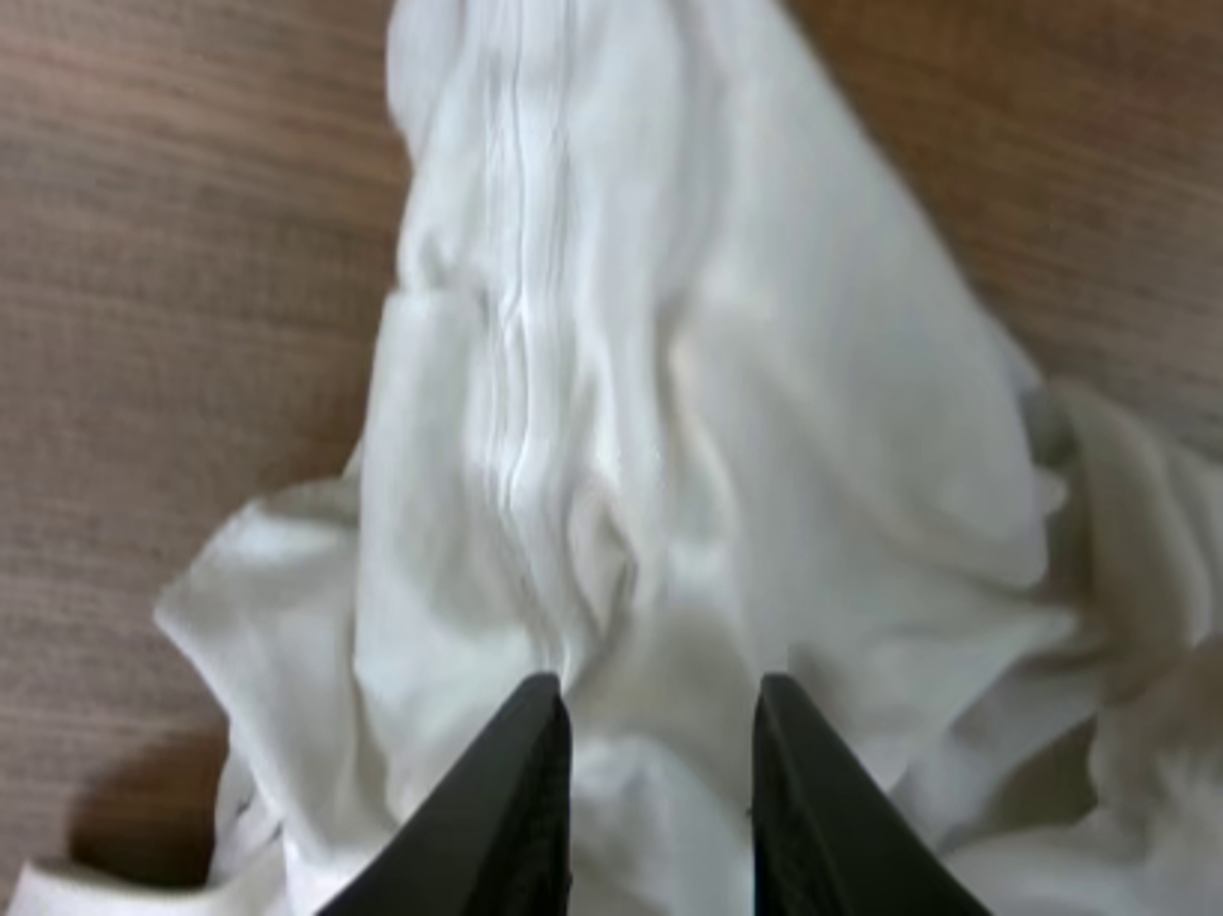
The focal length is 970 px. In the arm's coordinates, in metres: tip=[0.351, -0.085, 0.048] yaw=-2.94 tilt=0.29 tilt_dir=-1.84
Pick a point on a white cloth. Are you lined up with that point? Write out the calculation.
White cloth: pixel (723, 469)
Spot straight below the gripper: (626, 580)
Gap right in the picture: about 0.013 m
Gap up in the picture: about 0.015 m
Picture right, in the arm's axes = (cos(yaw), sin(yaw)) = (cos(-2.94), sin(-2.94)) = (-0.980, -0.200)
Picture up, in the arm's axes = (-sin(yaw), cos(yaw)) = (0.200, -0.980)
Move = gap right * picture right + gap up * picture up = 0.013 * (-0.980, -0.200) + 0.015 * (0.200, -0.980) = (-0.010, -0.017) m
Target = tip + move = (0.351, -0.085) + (-0.010, -0.017) = (0.341, -0.102) m
Distance to move = sqrt((-0.010)^2 + (-0.017)^2) = 0.01972 m
Lined up (within 0.02 m)? 0.01972 < 0.02, so yes
